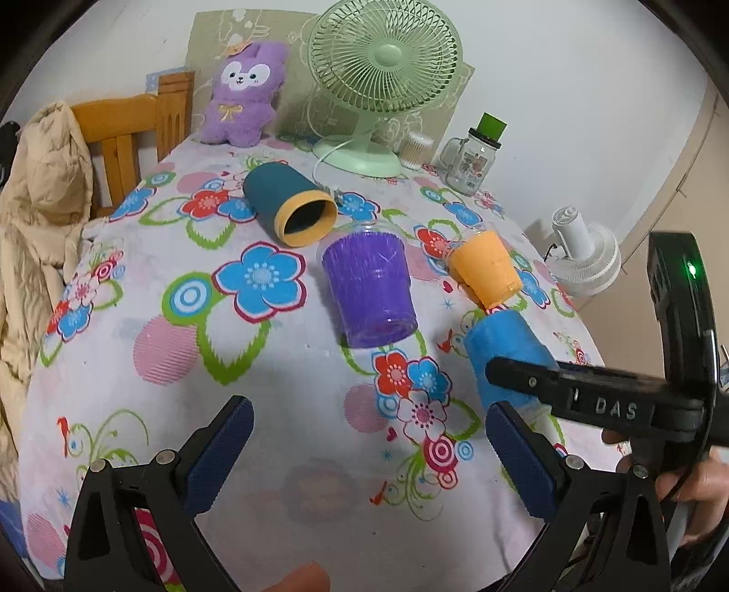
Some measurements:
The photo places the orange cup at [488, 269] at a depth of 0.273 m.
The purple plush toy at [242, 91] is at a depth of 0.320 m.
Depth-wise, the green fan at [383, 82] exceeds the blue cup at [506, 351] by 0.108 m.
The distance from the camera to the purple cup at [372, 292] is 0.190 m.
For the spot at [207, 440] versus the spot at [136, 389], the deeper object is the spot at [136, 389].
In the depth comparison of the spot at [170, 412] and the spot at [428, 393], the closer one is the spot at [170, 412].
